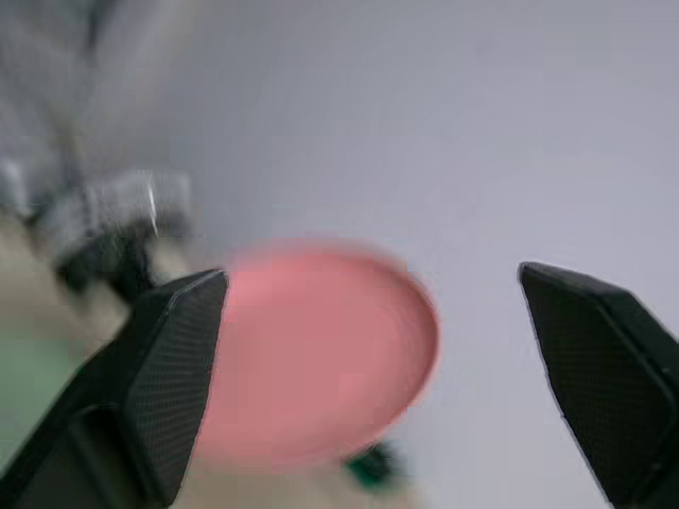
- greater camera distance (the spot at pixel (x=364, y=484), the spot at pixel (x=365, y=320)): spot at pixel (x=364, y=484)
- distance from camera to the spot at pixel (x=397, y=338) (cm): 31.9
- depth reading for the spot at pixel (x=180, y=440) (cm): 7.2
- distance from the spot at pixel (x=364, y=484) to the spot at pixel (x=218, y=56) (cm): 82.0
